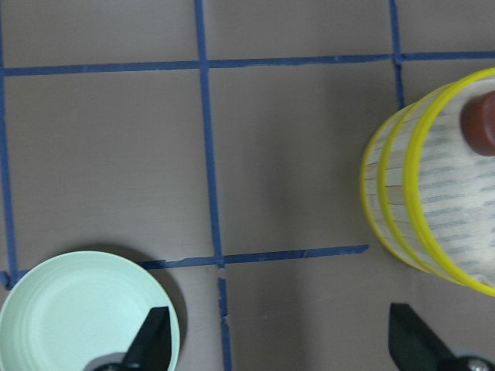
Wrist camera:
**Are the gripper fingertips closer than 0.16 m to the green plate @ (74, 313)?**
No

